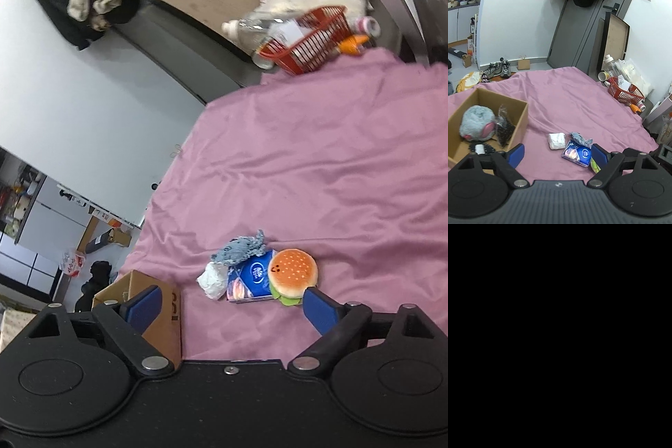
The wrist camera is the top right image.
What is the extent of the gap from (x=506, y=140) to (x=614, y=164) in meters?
0.271

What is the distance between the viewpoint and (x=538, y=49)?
4.821ft

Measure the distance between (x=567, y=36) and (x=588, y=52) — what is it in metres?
0.358

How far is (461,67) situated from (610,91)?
156.4 centimetres

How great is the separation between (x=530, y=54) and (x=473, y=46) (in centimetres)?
76.3

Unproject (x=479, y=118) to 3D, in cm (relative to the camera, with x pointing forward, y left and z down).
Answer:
(25.3, 18.4, 1.4)

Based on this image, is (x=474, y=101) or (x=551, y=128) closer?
(x=474, y=101)

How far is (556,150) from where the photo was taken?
32.5 cm

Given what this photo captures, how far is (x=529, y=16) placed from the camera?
1053 millimetres

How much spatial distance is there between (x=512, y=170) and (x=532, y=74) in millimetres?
517

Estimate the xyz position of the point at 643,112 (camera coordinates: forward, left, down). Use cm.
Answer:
(66.1, -51.1, -0.1)

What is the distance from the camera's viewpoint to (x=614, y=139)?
0.398 metres

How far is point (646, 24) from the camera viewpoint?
637mm

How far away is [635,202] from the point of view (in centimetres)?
3.9

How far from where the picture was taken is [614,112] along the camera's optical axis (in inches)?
19.85

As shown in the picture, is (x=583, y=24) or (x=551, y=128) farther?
(x=583, y=24)

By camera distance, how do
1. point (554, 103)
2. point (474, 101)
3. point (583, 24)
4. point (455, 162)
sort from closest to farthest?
point (455, 162)
point (474, 101)
point (554, 103)
point (583, 24)

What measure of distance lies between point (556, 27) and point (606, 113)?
1380 millimetres

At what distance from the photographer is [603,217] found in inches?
1.39

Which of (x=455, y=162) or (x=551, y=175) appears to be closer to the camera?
(x=455, y=162)

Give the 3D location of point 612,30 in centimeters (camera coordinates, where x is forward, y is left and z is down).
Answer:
(66.2, -34.0, -53.6)

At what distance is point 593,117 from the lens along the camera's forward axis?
0.453m

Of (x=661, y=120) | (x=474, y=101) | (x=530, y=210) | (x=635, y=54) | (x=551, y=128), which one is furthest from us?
(x=635, y=54)
